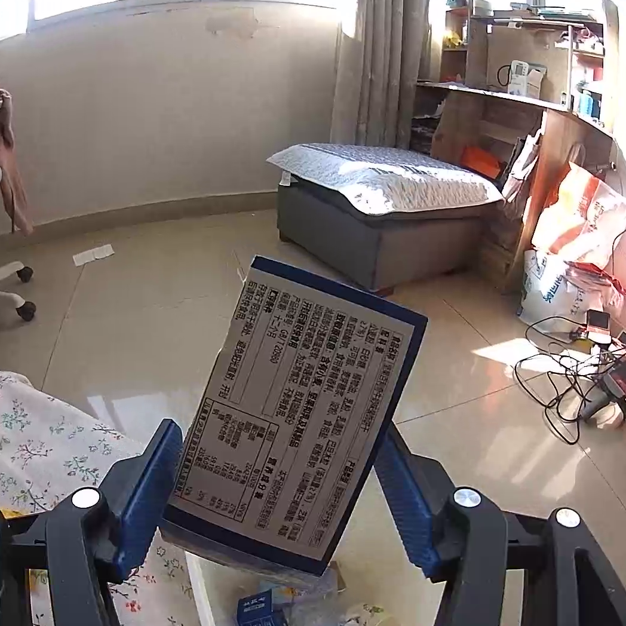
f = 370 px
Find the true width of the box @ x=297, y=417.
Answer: 5.4 centimetres
